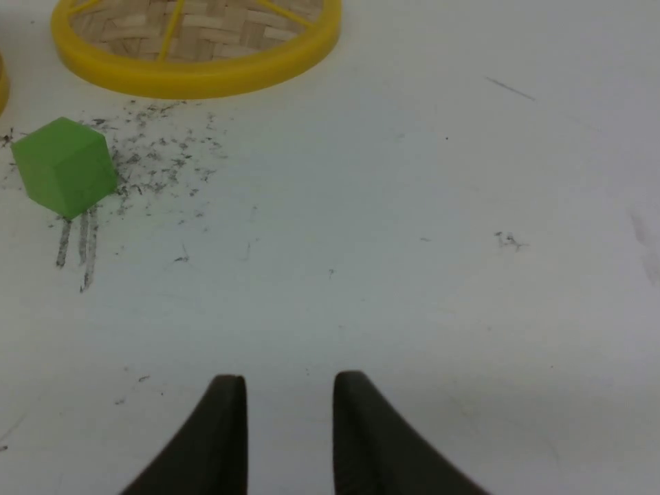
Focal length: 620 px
Between the green cube at <64, 167> and the woven lid at <194, 41>, the greater distance from the camera belongs to the woven lid.
In reality, the green cube at <64, 167> is 5 cm wide.
The distance from the woven lid at <194, 41> to the green cube at <64, 167> is 16 cm.
